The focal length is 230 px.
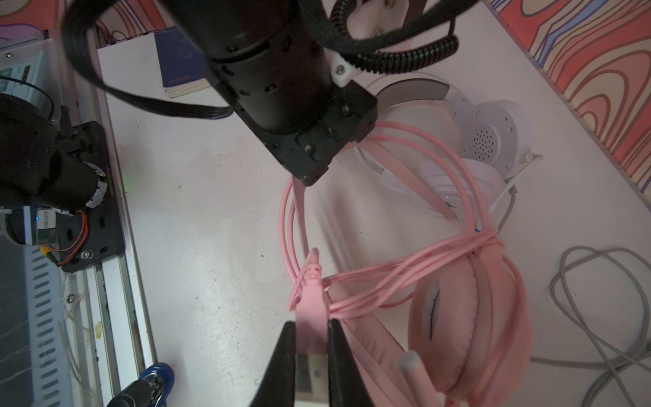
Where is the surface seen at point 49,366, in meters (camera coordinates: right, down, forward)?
(-0.306, 0.179, 0.264)

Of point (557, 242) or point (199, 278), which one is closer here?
point (199, 278)

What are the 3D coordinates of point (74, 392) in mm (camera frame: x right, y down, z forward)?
(-270, 203, 258)

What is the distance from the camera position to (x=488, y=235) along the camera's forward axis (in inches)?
6.55

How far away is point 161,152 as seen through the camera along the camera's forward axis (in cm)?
34.5

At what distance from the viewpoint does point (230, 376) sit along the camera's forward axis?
26.8 cm

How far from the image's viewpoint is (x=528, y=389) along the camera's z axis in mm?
272

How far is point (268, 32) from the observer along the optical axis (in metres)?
0.09

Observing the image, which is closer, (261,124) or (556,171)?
(261,124)

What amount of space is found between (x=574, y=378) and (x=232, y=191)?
0.49m

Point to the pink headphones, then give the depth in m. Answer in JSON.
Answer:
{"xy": [468, 317], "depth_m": 0.143}

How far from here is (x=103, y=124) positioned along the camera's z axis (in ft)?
1.17

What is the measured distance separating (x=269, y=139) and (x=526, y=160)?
0.932 ft

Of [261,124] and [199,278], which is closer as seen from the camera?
[261,124]

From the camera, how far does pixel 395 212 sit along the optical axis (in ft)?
1.07

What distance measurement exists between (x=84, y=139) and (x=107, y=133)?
2.9cm

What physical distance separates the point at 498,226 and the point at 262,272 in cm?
33.7

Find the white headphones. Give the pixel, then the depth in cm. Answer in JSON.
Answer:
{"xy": [493, 141], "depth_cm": 28.5}

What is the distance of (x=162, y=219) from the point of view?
0.32 metres
